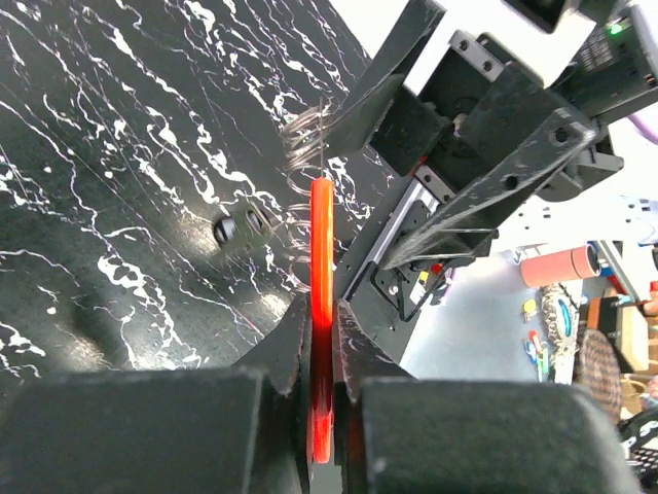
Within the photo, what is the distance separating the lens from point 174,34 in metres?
0.470

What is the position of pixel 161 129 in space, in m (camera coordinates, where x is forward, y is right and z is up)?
(0.431, -0.182, 0.131)

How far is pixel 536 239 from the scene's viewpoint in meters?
0.501

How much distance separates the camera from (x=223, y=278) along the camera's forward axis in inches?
17.08

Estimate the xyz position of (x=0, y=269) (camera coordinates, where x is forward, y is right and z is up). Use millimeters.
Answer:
(316, -263, -15)

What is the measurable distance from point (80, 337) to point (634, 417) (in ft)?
8.987

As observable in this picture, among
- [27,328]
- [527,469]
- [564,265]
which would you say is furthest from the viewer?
[564,265]

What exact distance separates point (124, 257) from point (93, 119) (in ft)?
0.461

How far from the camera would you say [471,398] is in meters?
0.037

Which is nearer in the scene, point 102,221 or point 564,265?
point 102,221

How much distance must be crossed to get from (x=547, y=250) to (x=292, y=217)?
0.671 m

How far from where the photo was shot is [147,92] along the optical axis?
43.2cm

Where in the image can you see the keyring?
(301, 144)

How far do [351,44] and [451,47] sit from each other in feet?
1.621

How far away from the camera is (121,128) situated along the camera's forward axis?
40.4cm

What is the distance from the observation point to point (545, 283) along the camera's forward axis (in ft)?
2.771

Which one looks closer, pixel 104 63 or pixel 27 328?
pixel 27 328

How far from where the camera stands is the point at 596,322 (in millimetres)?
2347
